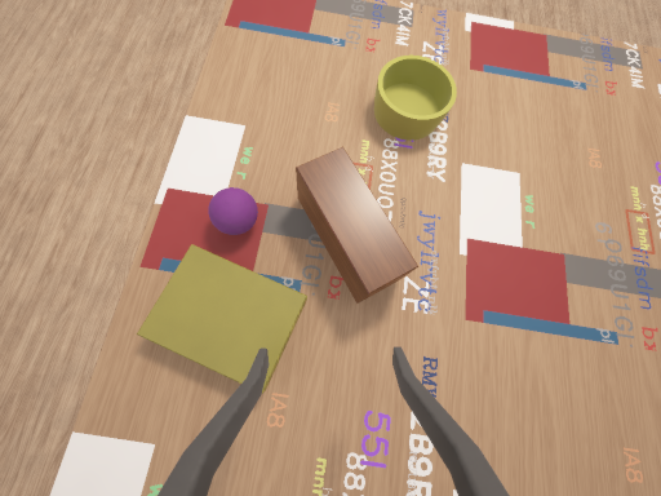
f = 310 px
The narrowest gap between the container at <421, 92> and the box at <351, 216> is 75mm.
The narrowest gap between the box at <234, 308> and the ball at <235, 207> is 20mm.
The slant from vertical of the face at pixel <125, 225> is 90°.
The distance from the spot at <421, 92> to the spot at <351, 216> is 193mm.
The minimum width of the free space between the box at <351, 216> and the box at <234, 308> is 36mm.
